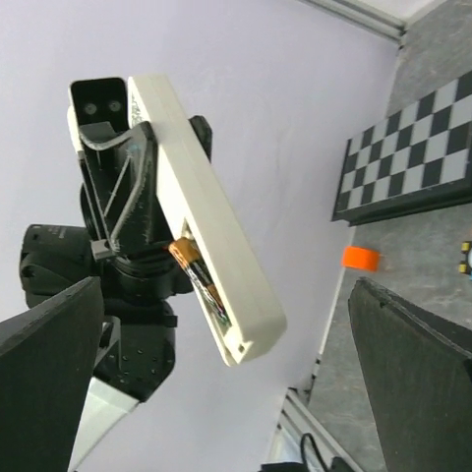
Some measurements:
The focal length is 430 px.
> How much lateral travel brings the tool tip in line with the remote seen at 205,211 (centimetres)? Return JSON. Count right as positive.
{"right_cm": -0.9}
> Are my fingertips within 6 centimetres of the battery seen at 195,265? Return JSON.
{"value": true}
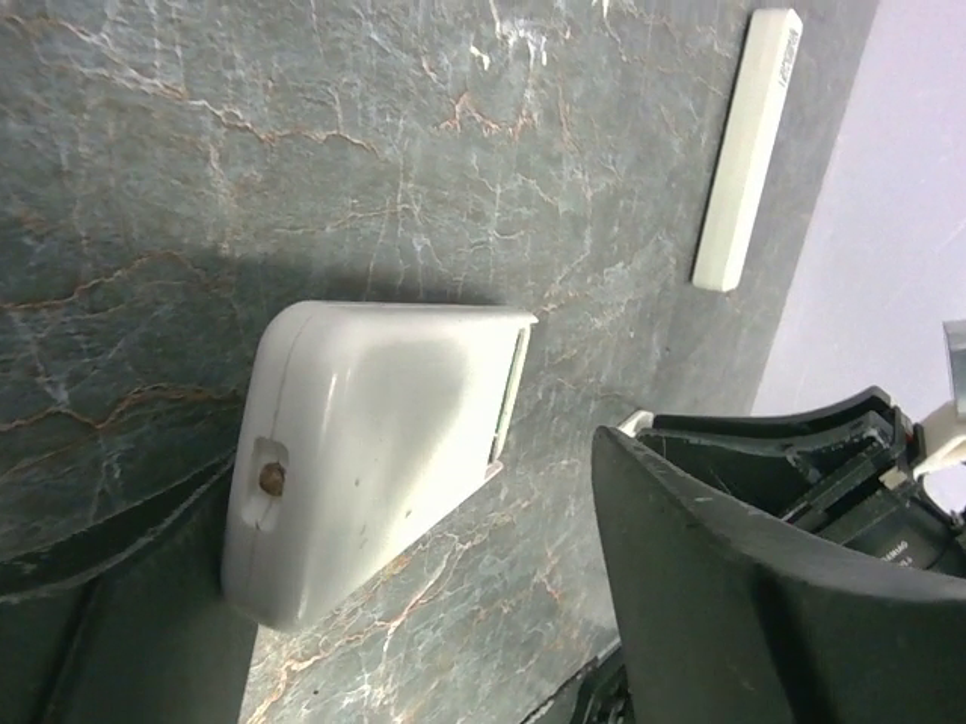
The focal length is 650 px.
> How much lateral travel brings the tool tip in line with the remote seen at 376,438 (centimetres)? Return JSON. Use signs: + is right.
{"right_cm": -1.1}
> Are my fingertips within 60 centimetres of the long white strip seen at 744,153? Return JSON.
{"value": true}
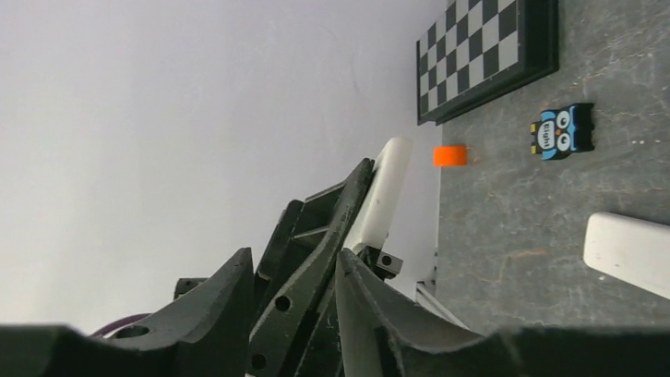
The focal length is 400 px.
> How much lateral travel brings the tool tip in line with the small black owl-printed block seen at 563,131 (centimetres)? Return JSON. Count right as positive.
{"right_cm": 27.4}
